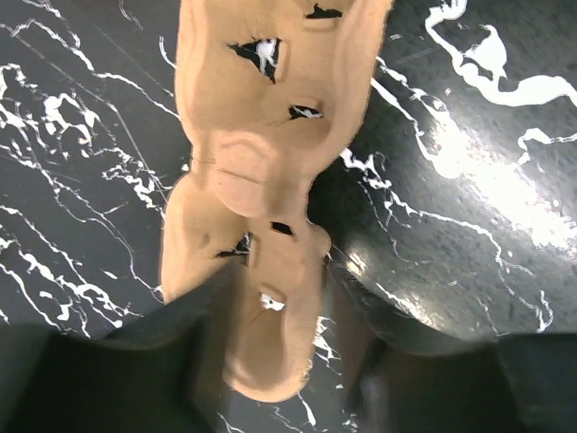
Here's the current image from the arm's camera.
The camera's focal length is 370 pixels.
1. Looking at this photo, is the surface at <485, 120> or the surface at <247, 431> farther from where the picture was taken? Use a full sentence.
When the surface at <485, 120> and the surface at <247, 431> are compared by camera distance, the farther is the surface at <247, 431>.
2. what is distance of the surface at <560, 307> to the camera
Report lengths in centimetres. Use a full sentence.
The surface at <560, 307> has a depth from the camera of 18.6 cm.
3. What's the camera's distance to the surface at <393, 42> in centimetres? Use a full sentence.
The surface at <393, 42> lies at roughly 18.0 cm from the camera.
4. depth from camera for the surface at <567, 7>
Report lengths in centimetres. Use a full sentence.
The distance between the lens and the surface at <567, 7> is 15.9 cm.
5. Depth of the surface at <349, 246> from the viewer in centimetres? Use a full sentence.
Seen from the camera, the surface at <349, 246> lies at a depth of 21.0 cm.
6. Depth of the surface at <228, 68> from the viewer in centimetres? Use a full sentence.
The surface at <228, 68> lies at roughly 17.0 cm from the camera.
